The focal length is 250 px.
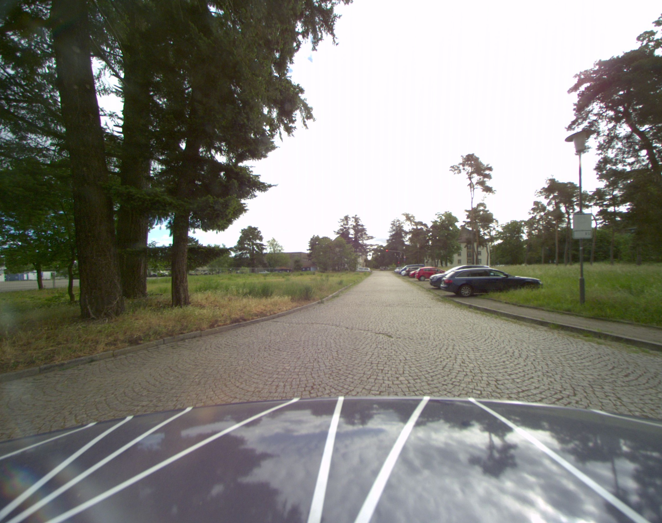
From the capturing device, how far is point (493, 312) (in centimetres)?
848

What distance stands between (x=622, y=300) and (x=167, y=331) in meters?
12.3

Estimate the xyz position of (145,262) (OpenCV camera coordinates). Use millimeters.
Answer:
(-5861, 46, 8322)

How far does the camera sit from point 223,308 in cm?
918

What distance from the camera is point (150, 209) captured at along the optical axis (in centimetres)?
665

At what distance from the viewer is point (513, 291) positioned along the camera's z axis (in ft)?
36.8

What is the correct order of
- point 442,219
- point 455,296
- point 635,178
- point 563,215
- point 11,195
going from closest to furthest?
point 11,195, point 455,296, point 635,178, point 563,215, point 442,219

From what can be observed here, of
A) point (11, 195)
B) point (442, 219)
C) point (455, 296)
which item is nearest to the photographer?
point (11, 195)

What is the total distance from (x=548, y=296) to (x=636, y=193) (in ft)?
68.7

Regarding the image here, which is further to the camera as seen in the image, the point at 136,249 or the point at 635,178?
the point at 635,178

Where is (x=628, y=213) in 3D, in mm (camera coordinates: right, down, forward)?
(26277, -4157, 21258)

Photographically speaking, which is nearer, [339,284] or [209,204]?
[209,204]

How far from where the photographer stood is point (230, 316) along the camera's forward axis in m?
7.92

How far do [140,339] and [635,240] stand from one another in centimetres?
3511

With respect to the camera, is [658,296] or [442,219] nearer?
[658,296]

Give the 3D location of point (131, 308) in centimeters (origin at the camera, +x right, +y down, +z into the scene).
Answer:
(-625, 150, 824)

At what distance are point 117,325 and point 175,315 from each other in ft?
3.98

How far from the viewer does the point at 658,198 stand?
20.6m

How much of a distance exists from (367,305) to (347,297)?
3.69 meters

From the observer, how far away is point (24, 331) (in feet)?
18.5

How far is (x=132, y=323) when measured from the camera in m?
6.68

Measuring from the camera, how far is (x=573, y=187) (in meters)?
53.0

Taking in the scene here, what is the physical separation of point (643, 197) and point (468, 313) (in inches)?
977
